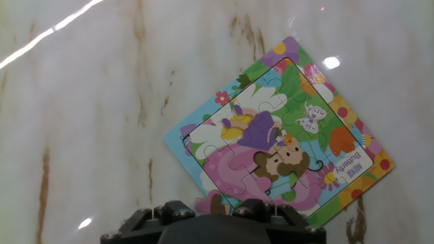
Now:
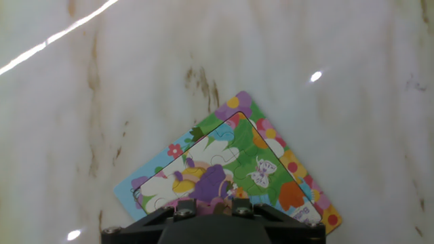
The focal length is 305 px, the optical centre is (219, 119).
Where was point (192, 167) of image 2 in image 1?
[240, 114]
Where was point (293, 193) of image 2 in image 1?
[344, 138]
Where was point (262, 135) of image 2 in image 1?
[310, 80]
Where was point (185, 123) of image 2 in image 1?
[231, 72]
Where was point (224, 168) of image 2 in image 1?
[272, 115]
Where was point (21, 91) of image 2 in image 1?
[69, 43]
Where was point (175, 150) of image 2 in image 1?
[222, 98]
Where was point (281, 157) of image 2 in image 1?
[330, 103]
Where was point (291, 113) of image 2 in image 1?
[339, 58]
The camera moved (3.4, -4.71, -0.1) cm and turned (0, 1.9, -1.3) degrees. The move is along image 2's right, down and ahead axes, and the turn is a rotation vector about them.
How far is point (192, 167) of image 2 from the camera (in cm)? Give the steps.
Match in image 1: (240, 114)
Lens distortion: small
Corrected for the turn = (240, 114) rotated by (0, -1.9, 1.3) degrees = (230, 114)
Shift in y = 114 − 167 = -53 px
Pixels from centre = 114 − 119 = -5 px
Depth = (focal length × move down − pixels from centre × move ahead) ÷ shift = (305 × (-4.71) − (-5) × (-0.1)) ÷ (-53) = (-1436.55 − 0.5) ÷ (-53) = -1437.05 ÷ (-53) = 27.1 cm
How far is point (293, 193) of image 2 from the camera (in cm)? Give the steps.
Match in image 1: (344, 138)
Lens distortion: small
Corrected for the turn = (344, 138) rotated by (0, -1.9, 1.3) degrees = (332, 140)
Shift in y = 140 − 193 = -53 px
Pixels from centre = 140 − 119 = 21 px
Depth = (focal length × move down − pixels from centre × move ahead) ÷ shift = (305 × (-4.71) − 21 × (-0.1)) ÷ (-53) = (-1436.55 − (-2.1)) ÷ (-53) = -1434.45 ÷ (-53) = 27.1 cm
